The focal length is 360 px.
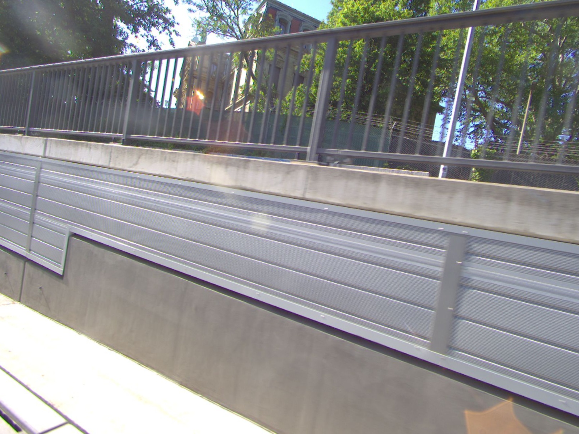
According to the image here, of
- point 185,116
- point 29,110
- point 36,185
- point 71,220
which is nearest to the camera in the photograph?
point 185,116

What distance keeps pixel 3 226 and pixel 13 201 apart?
0.43 m

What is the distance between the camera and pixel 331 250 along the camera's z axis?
2.33m

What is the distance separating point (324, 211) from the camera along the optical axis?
2397 mm

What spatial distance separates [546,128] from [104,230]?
3839mm

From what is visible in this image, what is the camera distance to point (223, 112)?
3.24m

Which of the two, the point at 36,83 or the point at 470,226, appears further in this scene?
the point at 36,83

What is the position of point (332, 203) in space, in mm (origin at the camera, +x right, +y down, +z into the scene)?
(298, -91, 2437)

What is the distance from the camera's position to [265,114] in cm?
299

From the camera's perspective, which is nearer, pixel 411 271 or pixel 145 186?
pixel 411 271

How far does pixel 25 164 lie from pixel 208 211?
3416 mm

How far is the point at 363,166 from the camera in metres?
11.5

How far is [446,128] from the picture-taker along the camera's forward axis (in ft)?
7.23

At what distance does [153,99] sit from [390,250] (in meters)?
2.96

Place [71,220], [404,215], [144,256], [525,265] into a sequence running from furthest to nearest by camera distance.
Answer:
[71,220] > [144,256] > [404,215] > [525,265]

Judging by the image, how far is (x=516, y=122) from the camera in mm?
1956

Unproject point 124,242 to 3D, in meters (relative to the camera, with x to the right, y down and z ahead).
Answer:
(-1.63, 0.25, 3.59)

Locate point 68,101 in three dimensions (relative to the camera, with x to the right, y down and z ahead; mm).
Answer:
(-2895, -1461, 4829)

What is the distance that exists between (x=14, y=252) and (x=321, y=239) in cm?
460

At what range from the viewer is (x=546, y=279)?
171 centimetres

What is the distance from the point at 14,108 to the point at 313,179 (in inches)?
218

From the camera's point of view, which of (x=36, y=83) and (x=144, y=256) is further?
(x=36, y=83)

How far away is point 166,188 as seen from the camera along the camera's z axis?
10.8ft
